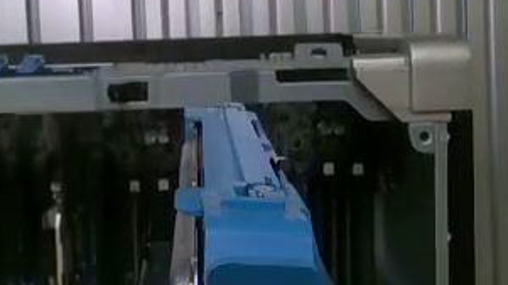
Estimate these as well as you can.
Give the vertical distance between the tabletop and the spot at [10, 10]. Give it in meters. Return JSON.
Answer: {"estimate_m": 0.000}
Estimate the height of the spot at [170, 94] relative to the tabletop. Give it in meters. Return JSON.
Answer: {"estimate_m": 0.171}
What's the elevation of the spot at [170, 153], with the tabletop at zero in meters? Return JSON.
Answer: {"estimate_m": 0.024}
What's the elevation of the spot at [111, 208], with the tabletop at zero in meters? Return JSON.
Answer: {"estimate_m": 0.023}
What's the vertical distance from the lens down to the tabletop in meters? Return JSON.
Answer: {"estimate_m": 0.493}
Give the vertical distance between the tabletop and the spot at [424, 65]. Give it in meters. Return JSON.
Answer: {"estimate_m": 0.172}
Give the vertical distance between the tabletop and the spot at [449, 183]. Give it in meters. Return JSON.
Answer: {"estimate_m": 0.170}
